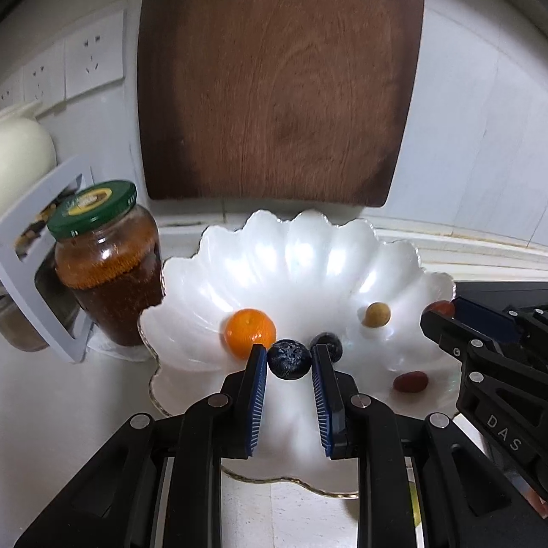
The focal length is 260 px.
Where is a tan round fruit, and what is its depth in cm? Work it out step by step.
Position in the image: (377, 314)
Opposite edges: (374, 327), (380, 302)
Size in the image = sqrt((380 - 374)^2 + (327 - 302)^2) = 26 px
True size ≈ 2.6 cm
Distance from the camera = focal length * true size / size in the image = 260 * 2.6 / 26 = 26.0 cm
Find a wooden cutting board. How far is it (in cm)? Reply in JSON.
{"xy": [275, 100], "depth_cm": 19.2}
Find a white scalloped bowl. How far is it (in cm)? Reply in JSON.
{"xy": [275, 256], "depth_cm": 29.5}
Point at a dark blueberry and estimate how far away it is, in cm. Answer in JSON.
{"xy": [289, 360], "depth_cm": 11.9}
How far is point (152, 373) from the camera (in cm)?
21.2
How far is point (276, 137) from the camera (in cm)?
21.8
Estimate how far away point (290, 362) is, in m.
0.118
